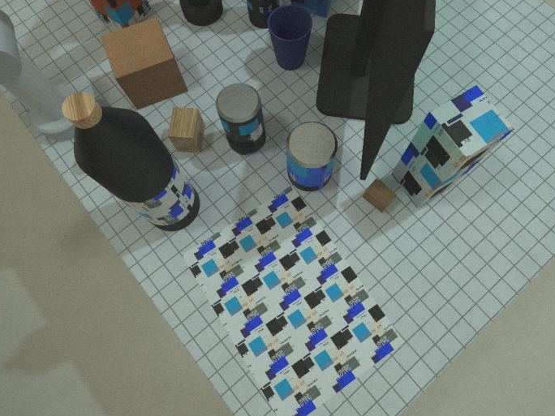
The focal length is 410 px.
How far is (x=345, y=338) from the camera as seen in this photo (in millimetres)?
607

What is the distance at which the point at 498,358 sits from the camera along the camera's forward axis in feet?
3.792

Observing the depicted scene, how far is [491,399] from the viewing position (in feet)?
3.696

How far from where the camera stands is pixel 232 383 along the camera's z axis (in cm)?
59.6

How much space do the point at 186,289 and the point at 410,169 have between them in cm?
38.8

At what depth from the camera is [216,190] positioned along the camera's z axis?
683 millimetres

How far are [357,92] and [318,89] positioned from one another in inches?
2.72

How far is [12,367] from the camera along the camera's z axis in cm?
120.5

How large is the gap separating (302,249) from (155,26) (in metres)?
0.434

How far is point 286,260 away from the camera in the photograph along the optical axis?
25.34 inches

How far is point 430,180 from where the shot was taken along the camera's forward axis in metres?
0.569

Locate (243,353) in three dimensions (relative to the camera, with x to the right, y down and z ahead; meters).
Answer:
(-0.050, 0.214, 0.607)

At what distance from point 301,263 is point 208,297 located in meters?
0.151

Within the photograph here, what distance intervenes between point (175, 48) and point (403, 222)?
524 mm

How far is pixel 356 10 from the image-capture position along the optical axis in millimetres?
778

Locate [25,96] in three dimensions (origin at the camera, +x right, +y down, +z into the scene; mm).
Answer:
(-375, -167, 617)

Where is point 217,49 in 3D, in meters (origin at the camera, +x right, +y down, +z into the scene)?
(-0.113, -0.298, 0.764)
